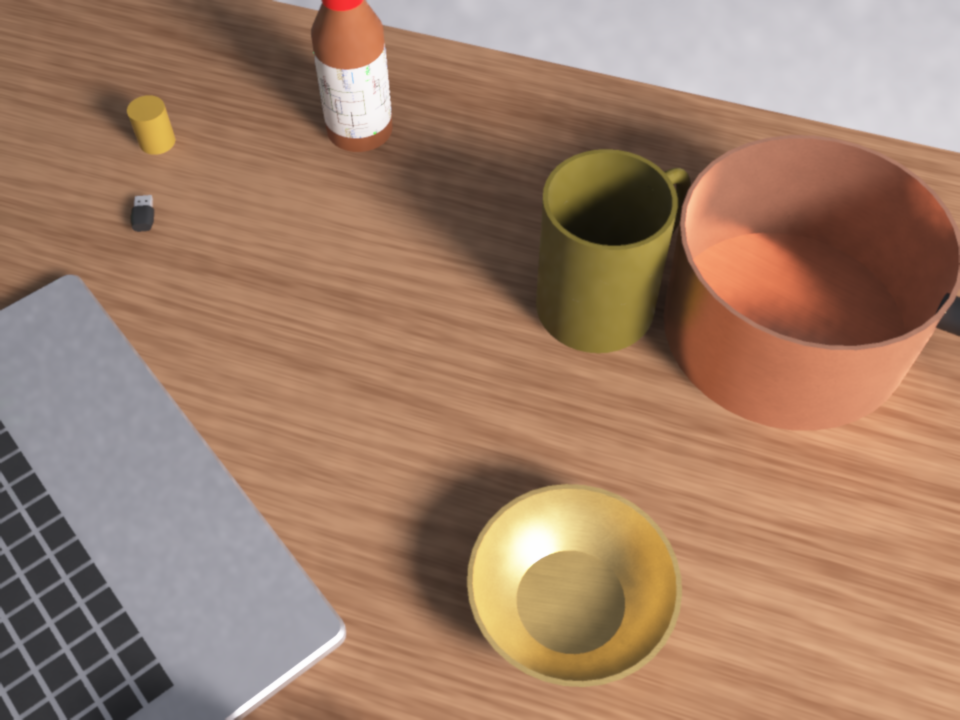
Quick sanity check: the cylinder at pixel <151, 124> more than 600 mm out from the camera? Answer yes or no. Yes.
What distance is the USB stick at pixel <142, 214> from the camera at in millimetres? 786 mm or so.
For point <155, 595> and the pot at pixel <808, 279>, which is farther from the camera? The pot at pixel <808, 279> lies farther out.
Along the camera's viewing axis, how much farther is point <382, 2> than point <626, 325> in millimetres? Approximately 1643 mm.
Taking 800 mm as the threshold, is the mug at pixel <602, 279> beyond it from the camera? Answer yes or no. No.
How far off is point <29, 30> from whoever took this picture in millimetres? 913 mm.
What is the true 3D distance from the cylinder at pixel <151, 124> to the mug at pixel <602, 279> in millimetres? Approximately 371 mm.
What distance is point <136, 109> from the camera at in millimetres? 812 mm, roughly.
